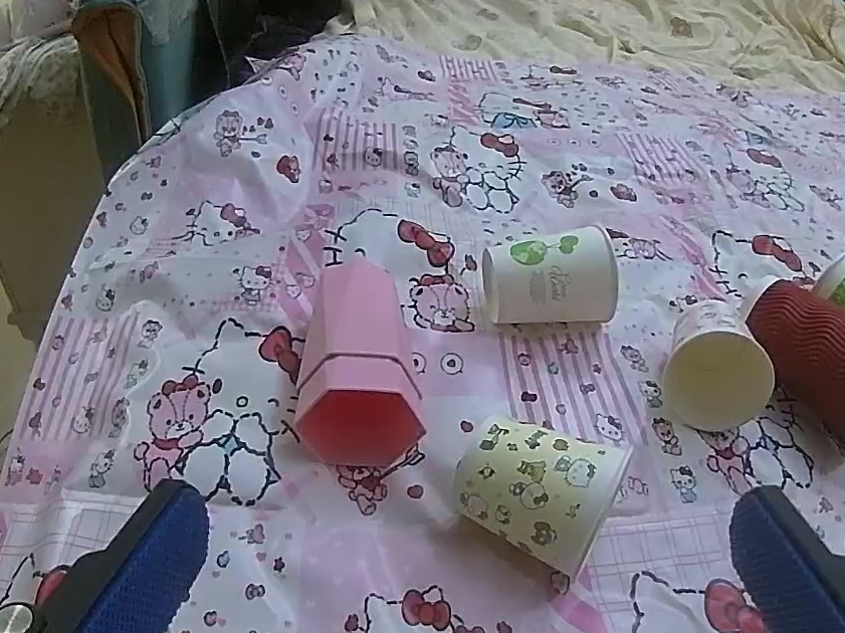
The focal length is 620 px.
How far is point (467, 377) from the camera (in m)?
0.38
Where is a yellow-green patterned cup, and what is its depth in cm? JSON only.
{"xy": [543, 491], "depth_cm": 26.1}
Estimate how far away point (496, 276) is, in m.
0.40
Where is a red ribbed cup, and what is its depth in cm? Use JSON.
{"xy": [832, 361], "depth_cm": 35.3}
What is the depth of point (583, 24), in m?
1.09
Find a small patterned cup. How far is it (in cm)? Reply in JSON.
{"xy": [715, 361], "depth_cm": 34.9}
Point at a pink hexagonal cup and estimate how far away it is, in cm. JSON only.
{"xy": [356, 371], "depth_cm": 30.3}
